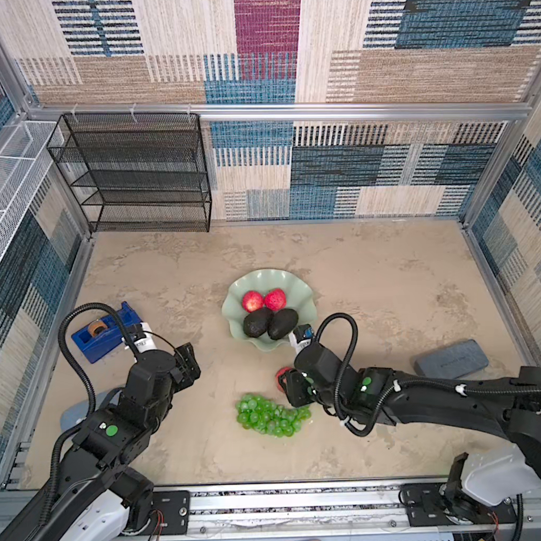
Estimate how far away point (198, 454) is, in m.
0.817
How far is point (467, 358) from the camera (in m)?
0.918
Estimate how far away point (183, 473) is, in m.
0.799
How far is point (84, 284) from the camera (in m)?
1.107
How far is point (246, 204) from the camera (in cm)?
122.6
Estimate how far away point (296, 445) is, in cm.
82.7
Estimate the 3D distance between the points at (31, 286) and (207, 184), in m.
0.515
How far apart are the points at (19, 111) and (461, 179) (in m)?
1.182
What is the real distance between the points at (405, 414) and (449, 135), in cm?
78.7
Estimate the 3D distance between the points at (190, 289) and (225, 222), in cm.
28.6
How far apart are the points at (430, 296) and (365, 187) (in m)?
0.365
